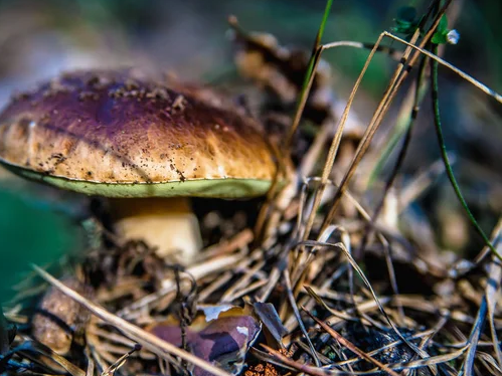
Where along the depth axis is the green grass blade at (x=447, y=159), counting from the camera? Reply in plain English. -> The camera is 13.2 centimetres from the green grass blade at (x=447, y=159).
Where along the depth axis is the mushroom cap at (x=130, y=139), counting from the camera? Reply in plain English. -> The camera is 13.1 centimetres from the mushroom cap at (x=130, y=139).
Where along the depth axis is pixel (x=178, y=222), counting from the camera? Reply in plain English. -> The camera is 17.4 centimetres from pixel (x=178, y=222).
Where along the depth axis is pixel (x=30, y=128), counting from the camera? Reply in plain English. -> The camera is 14.1 centimetres from pixel (x=30, y=128).
Where along the depth axis is pixel (x=233, y=246), counting from the camera? Reply in plain English. -> The camera is 17.7 centimetres from pixel (x=233, y=246).
Where along the depth axis is pixel (x=125, y=245), counting from the camera? Reply in plain English. -> The camera is 17.3 centimetres from pixel (x=125, y=245).
